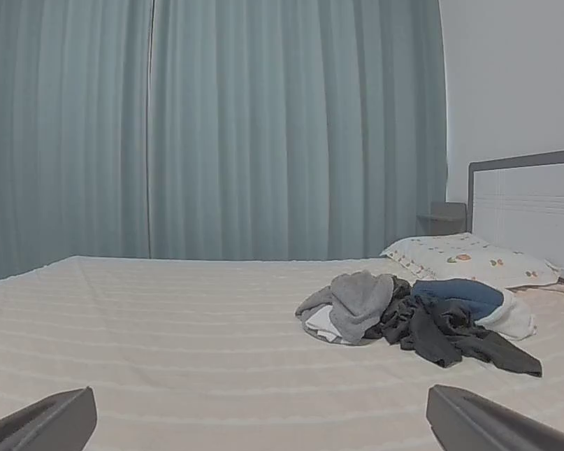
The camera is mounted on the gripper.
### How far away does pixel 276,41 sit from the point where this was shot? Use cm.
187.1

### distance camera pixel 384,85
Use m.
1.928

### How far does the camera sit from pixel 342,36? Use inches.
74.1

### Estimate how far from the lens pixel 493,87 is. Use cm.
147.6

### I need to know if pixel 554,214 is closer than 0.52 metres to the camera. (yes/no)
no

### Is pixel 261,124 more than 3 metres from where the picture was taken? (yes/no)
no

